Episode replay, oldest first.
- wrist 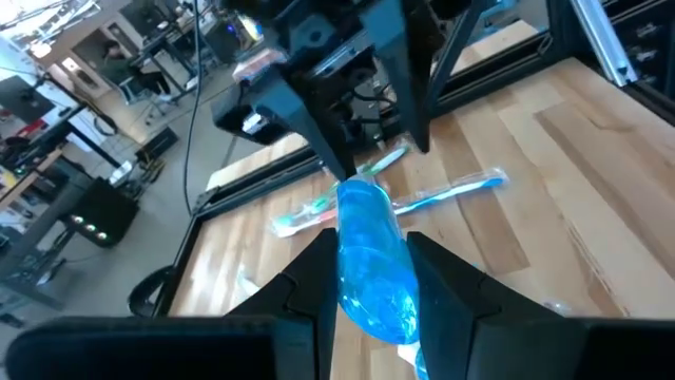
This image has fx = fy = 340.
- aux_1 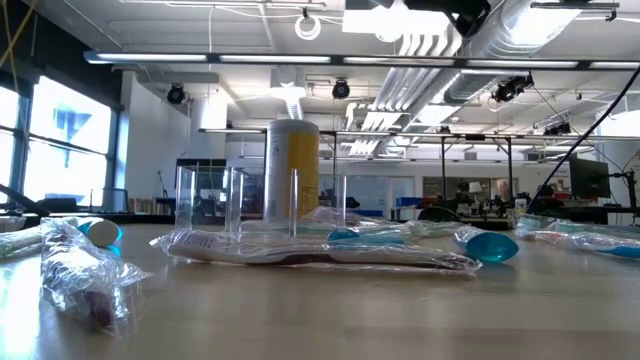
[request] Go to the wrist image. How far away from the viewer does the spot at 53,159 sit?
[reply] The spot at 53,159 sits about 2.96 meters away.
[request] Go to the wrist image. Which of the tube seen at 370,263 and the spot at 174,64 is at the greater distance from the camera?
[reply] The spot at 174,64, I'd say.
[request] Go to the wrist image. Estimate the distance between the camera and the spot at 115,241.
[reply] The camera is 2.88 meters from the spot at 115,241.
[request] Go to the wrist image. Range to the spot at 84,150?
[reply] Approximately 3.51 meters.
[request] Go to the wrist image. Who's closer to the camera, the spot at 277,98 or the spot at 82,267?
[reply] The spot at 277,98 is in front.
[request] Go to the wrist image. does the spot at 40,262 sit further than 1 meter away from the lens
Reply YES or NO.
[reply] YES
